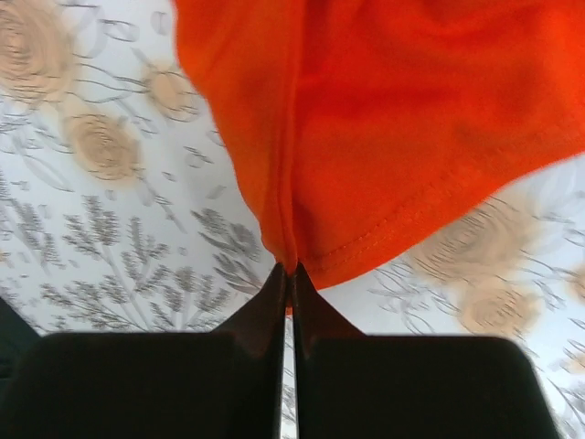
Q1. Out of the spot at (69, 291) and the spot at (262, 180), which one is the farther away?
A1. The spot at (69, 291).

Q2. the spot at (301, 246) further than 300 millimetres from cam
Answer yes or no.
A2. No.

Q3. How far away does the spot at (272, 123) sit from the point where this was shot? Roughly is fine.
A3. About 115 millimetres.

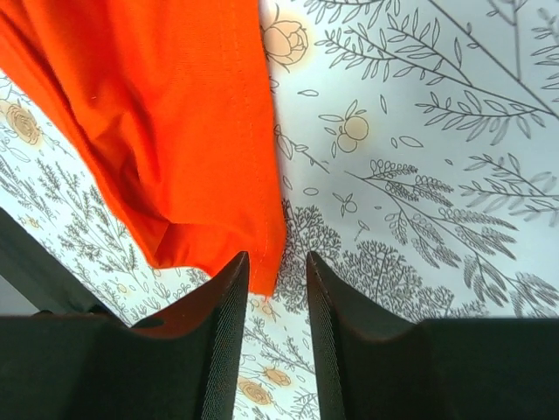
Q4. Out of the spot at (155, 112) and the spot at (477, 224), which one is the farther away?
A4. The spot at (155, 112).

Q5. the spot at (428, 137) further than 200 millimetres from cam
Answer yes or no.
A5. No.

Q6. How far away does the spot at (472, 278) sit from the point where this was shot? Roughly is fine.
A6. About 151 millimetres.

